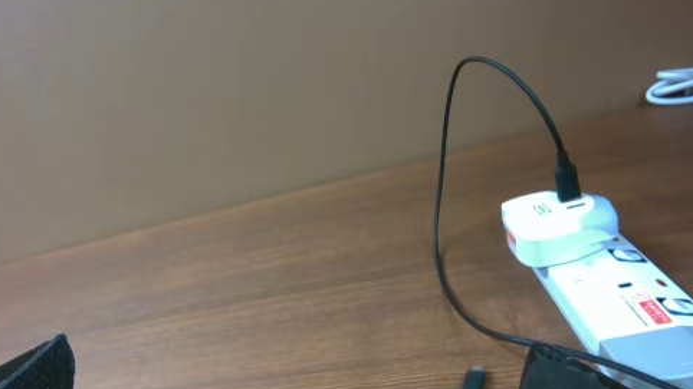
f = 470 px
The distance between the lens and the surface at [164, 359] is 0.398 metres.
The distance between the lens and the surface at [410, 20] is 0.548 metres.
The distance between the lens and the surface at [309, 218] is 0.558 metres.
